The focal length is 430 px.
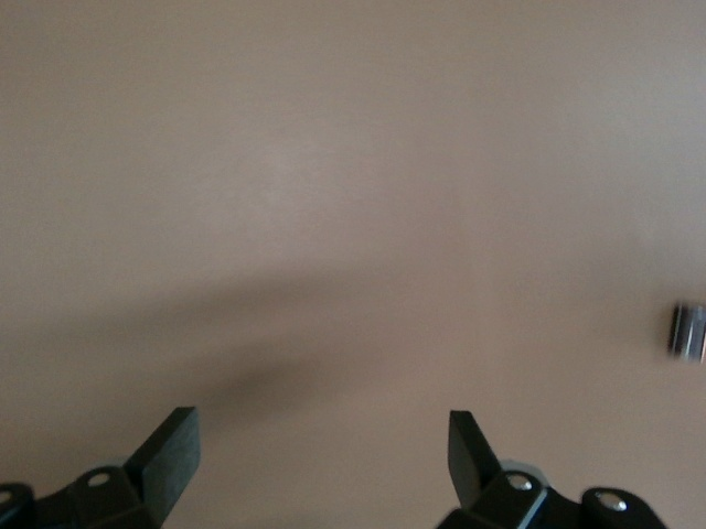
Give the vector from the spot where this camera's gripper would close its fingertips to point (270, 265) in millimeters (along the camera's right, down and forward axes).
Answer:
(-67, -61, 230)

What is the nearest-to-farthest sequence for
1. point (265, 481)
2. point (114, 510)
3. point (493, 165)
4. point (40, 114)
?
1. point (114, 510)
2. point (40, 114)
3. point (265, 481)
4. point (493, 165)

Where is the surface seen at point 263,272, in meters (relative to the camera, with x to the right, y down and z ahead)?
(-0.085, 0.006, 0.392)

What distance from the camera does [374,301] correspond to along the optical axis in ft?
1.372

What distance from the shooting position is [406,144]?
0.413 metres

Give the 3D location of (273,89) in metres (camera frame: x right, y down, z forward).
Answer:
(-0.074, -0.158, 0.381)

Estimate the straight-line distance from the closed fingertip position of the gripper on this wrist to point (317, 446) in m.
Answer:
0.281

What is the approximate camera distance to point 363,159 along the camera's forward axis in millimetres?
405

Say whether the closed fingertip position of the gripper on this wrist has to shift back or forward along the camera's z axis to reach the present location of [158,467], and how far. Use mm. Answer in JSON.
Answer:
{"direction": "back", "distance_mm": 44}

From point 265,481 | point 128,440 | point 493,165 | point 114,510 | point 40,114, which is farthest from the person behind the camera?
point 493,165

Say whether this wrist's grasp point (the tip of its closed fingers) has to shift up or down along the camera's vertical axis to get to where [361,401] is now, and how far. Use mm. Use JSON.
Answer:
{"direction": "down", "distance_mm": 75}

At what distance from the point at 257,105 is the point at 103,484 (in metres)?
0.339

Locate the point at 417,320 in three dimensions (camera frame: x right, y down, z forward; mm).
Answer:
(62, 54, 430)

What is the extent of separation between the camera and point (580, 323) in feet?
1.555

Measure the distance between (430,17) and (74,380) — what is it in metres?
0.464

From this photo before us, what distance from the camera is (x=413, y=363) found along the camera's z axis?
432 mm

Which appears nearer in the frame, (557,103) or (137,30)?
(137,30)

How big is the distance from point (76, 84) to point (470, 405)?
0.471 meters

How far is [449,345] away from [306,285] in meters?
0.161

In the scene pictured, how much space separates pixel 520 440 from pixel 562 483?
0.082 m

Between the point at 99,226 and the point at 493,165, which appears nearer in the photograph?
the point at 99,226

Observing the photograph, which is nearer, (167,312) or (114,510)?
(114,510)

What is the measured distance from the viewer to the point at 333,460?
422 mm

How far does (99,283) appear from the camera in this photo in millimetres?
362

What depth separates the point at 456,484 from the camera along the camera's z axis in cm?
13.6

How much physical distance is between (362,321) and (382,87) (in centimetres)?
22.4

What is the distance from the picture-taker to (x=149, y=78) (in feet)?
1.175
